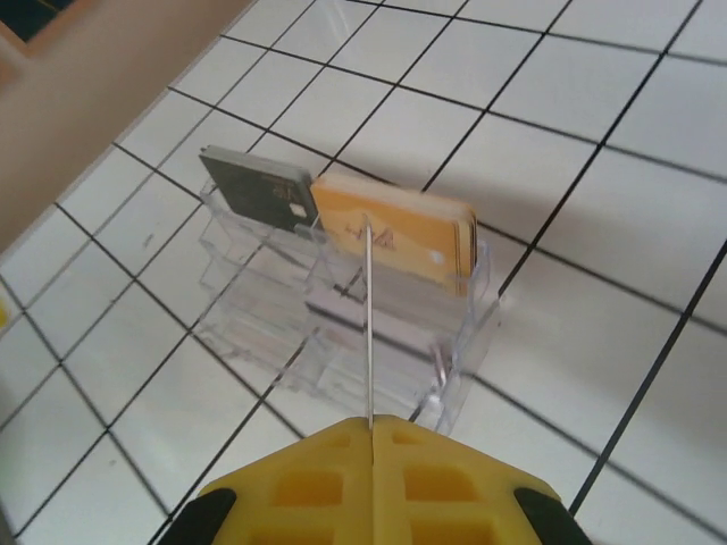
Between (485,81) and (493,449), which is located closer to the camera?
(493,449)

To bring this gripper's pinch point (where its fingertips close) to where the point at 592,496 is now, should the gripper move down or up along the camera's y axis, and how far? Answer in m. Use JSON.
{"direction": "down", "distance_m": 0.083}

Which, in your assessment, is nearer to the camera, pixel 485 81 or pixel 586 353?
pixel 586 353

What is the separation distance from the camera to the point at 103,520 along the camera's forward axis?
324 millimetres

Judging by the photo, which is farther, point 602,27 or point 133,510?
point 602,27

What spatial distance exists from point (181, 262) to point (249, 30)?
342 millimetres

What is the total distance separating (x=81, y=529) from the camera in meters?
0.33

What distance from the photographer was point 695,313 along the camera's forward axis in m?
0.26

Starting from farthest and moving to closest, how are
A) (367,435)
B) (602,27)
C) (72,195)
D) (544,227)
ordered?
(72,195) > (602,27) > (544,227) > (367,435)

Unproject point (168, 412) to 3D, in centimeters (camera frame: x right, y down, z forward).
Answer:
(-15.2, 10.6, 34.9)

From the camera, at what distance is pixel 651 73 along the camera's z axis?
35.0 centimetres

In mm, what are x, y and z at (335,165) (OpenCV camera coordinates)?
(-25, -103, 411)

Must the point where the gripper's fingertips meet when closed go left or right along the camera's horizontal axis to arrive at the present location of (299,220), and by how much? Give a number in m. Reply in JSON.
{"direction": "left", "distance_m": 0.041}

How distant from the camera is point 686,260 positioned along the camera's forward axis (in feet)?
0.91

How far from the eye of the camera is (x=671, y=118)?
0.32 m

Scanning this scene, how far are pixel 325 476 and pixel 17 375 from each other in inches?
18.97

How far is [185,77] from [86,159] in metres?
0.17

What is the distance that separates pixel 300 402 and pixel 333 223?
0.449ft

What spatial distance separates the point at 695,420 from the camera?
23.8 cm

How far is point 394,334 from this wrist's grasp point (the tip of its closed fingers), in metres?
0.14

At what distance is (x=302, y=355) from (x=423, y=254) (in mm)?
146

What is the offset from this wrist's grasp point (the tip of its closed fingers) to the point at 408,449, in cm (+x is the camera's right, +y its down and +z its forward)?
(0.6, -0.6, -1.8)

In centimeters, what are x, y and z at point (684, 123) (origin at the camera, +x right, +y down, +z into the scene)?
(23.0, -11.1, 31.8)

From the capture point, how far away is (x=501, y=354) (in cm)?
28.7

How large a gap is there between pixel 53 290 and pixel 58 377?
107 millimetres

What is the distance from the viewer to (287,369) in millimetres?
331

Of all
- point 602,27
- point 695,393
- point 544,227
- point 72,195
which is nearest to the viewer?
point 695,393
